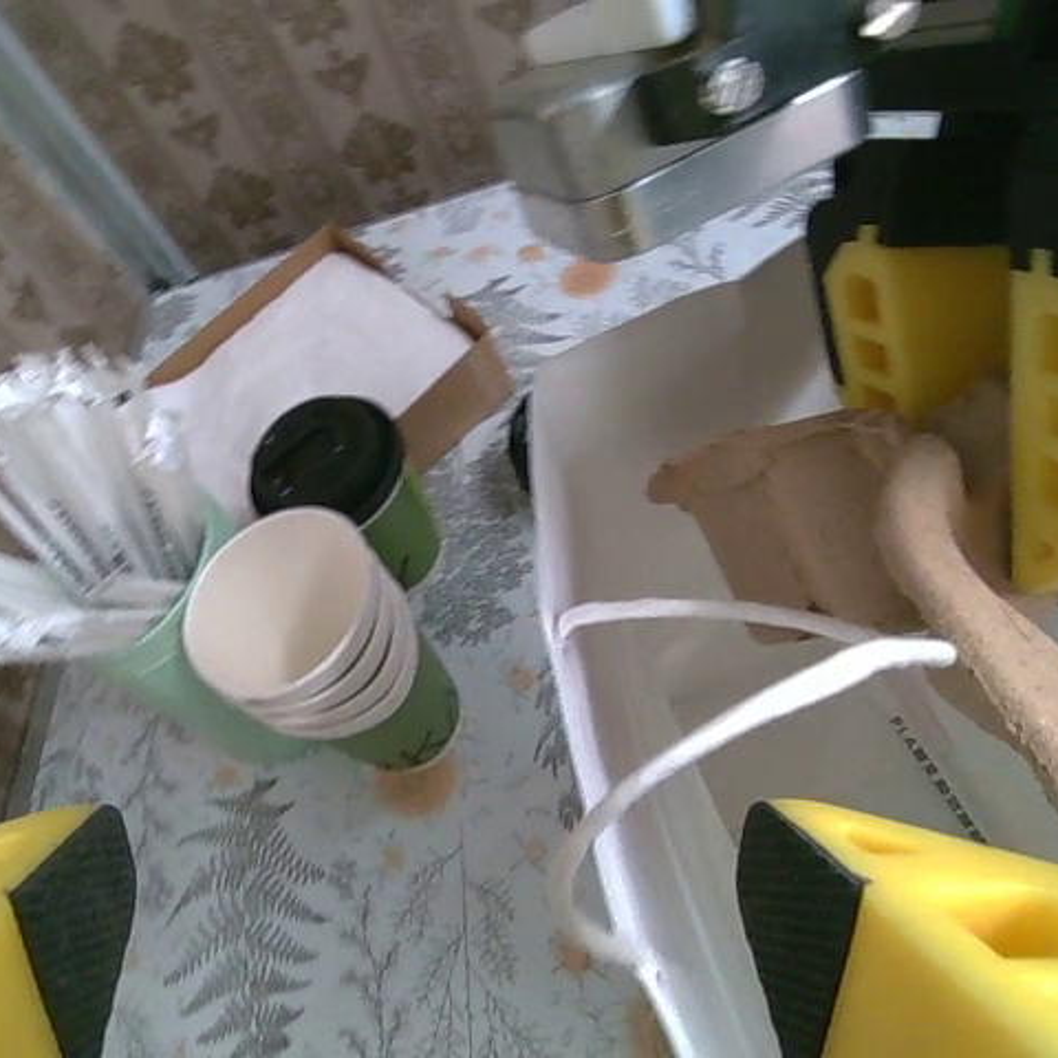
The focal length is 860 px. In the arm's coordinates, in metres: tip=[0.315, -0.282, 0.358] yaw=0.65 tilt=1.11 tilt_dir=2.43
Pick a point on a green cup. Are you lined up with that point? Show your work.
Green cup: pixel (417, 732)
Going straight down, the gripper lands at: (757, 1050)
Offset right in the picture ≈ -0.123 m
Offset up in the picture ≈ 0.135 m
Picture right, in the arm's axes = (cos(yaw), sin(yaw)) = (cos(0.65), sin(0.65)) = (0.796, 0.605)
Picture up, in the arm's axes = (-sin(yaw), cos(yaw)) = (-0.605, 0.796)
Move = offset right · picture right + offset up · picture up = -0.123 · (0.796, 0.605) + 0.135 · (-0.605, 0.796) = (-0.180, 0.033) m
Target = tip + move = (0.315, -0.282) + (-0.180, 0.033) = (0.135, -0.249) m
Length of the move = √((-0.180)² + 0.033²) = 0.183 m
Lined up (within 0.02 m)? 0.183 ≥ 0.02, so no
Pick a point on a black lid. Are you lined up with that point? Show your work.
Black lid: pixel (333, 452)
Going straight down, the gripper lands at: (757, 1050)
Offset right in the picture ≈ -0.137 m
Offset up in the picture ≈ 0.262 m
Picture right, in the arm's axes = (cos(yaw), sin(yaw)) = (cos(0.65), sin(0.65)) = (0.796, 0.605)
Picture up, in the arm's axes = (-sin(yaw), cos(yaw)) = (-0.605, 0.796)
Move = offset right · picture right + offset up · picture up = -0.137 · (0.796, 0.605) + 0.262 · (-0.605, 0.796) = (-0.268, 0.126) m
Target = tip + move = (0.315, -0.282) + (-0.268, 0.126) = (0.047, -0.156) m
Length of the move = √((-0.268)² + 0.126²) = 0.296 m
Lined up (within 0.02 m)? 0.296 ≥ 0.02, so no
